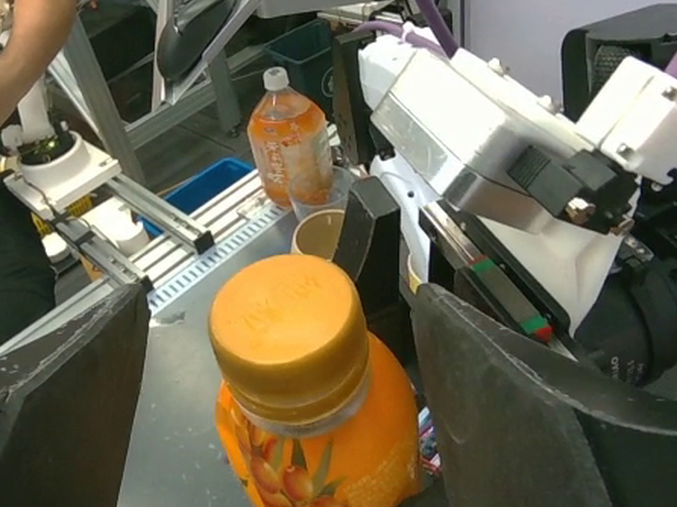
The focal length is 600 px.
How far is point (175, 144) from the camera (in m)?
2.624
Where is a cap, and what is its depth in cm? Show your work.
Pixel: (287, 327)
Edges: (264, 260), (318, 421)
Apparent size = √((318 - 264)² + (421 - 260)²) = 170 px
Physical size ≈ 4.2 cm
Depth = focal length · physical size / apparent size = 600 · 4.2 / 170 = 14.8 cm
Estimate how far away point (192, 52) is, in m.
0.529
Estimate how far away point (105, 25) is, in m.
2.618
